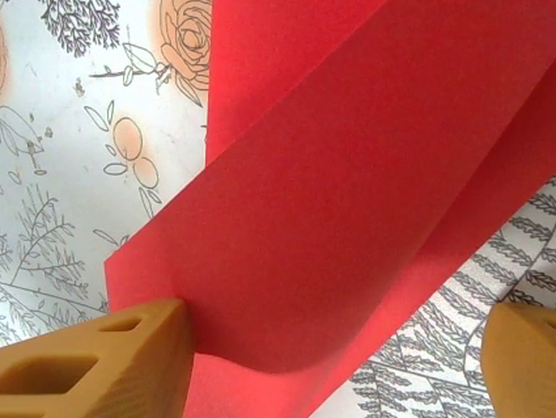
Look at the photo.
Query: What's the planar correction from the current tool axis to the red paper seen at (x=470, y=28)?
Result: Right: 16 millimetres and up: 55 millimetres.
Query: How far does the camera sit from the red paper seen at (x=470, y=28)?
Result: 66 millimetres.
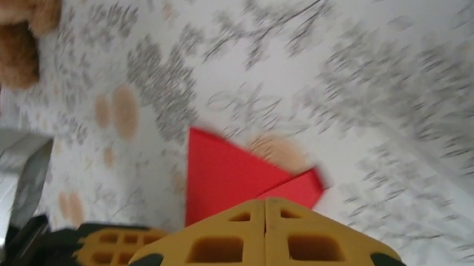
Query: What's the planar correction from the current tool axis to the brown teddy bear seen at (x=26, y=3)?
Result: Left: 224 millimetres and up: 11 millimetres.
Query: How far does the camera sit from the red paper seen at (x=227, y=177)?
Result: 170 millimetres.
